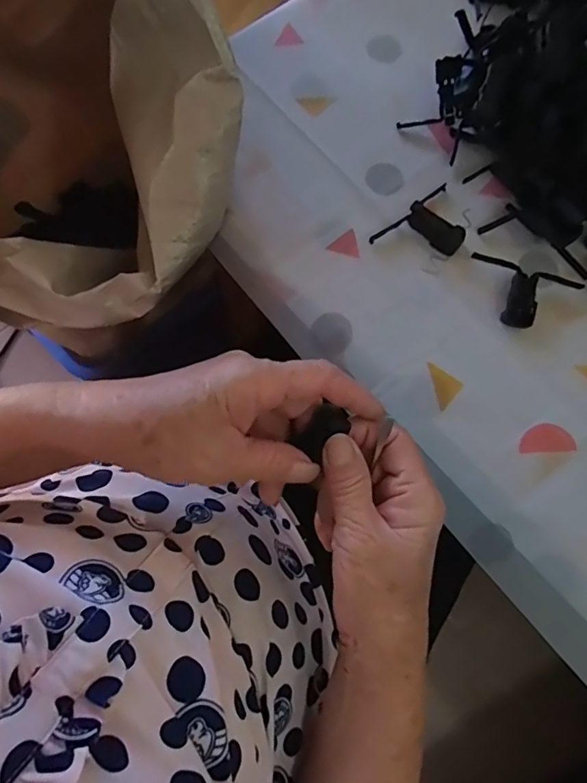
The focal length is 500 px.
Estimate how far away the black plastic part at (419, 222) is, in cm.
39.1
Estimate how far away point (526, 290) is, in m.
0.372
